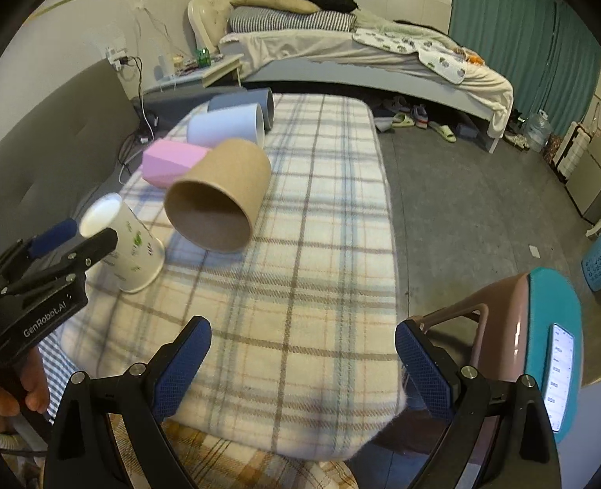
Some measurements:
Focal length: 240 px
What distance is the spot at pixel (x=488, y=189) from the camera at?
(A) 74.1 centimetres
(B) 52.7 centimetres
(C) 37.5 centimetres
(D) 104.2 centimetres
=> (D) 104.2 centimetres
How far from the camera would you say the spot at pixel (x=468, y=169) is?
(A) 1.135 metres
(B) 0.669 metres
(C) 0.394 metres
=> (A) 1.135 metres
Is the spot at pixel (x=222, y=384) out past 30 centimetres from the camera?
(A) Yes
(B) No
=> (B) No
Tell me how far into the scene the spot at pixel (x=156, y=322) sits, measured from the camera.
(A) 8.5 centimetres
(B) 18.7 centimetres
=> (B) 18.7 centimetres
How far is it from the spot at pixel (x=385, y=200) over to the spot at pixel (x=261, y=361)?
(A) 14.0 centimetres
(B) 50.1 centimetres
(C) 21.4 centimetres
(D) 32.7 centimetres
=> (C) 21.4 centimetres
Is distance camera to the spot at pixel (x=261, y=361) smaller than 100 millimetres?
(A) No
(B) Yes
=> (A) No
